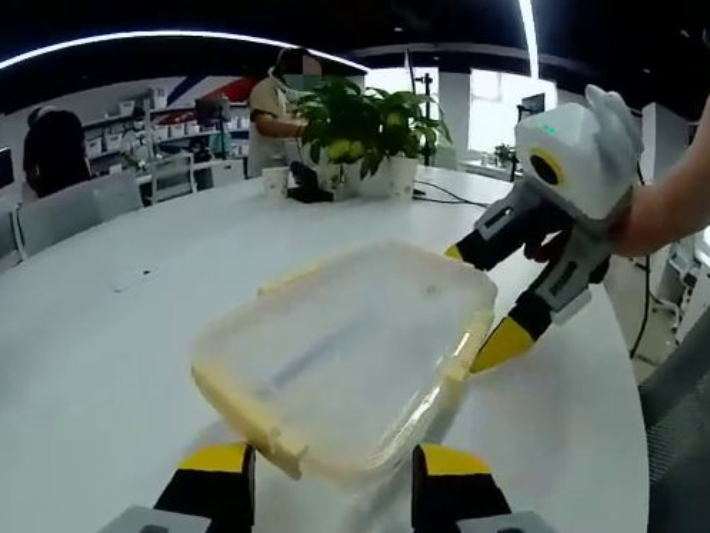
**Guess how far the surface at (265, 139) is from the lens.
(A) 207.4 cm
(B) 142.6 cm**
(B) 142.6 cm

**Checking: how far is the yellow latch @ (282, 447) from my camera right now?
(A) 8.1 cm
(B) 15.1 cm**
(A) 8.1 cm

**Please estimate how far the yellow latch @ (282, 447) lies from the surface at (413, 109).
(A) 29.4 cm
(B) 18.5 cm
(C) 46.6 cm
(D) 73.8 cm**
(D) 73.8 cm

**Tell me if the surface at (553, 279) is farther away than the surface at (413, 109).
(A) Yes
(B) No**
(B) No

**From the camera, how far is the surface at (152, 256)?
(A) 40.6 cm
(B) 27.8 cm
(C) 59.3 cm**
(A) 40.6 cm

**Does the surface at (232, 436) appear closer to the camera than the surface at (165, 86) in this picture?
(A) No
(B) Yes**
(B) Yes

